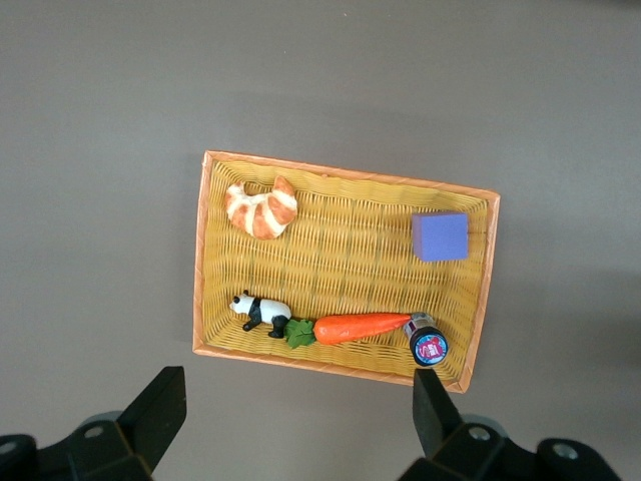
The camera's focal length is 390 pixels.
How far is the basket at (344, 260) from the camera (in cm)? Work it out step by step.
Real size ≈ 39.6 cm
Opposite edges: (197, 250), (487, 293)
Size in pixels = sqrt((487 - 197)^2 + (293 - 250)^2) = 293 px
Depth = focal length * real size / size in pixels = 390 * 39.6 / 293 = 52.7 cm
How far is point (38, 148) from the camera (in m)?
0.58
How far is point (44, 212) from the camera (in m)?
0.59
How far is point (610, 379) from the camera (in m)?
0.60
